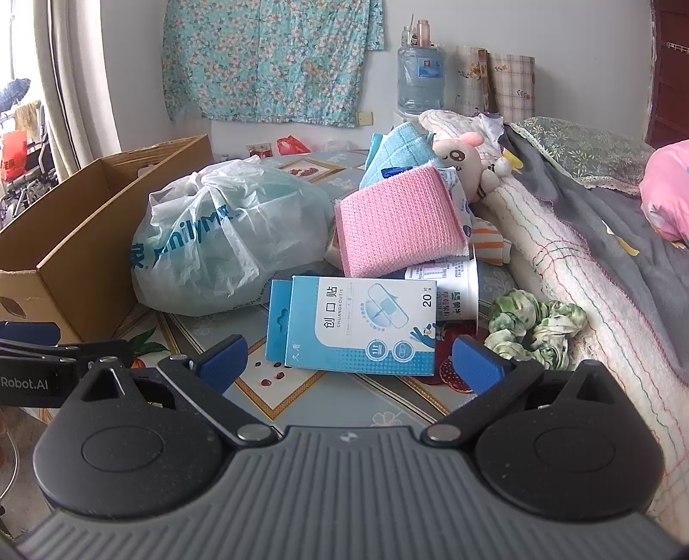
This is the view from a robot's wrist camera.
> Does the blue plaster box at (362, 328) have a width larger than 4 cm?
Yes
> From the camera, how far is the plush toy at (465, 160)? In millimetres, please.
Around 392 mm.
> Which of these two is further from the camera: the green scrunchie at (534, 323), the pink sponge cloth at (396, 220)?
It's the pink sponge cloth.
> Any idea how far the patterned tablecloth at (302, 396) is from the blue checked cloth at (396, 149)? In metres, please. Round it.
Straight line: 0.29 m.
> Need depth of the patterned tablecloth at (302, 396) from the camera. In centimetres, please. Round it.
24 cm.
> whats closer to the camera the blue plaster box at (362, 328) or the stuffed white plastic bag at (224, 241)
The closer one is the blue plaster box.
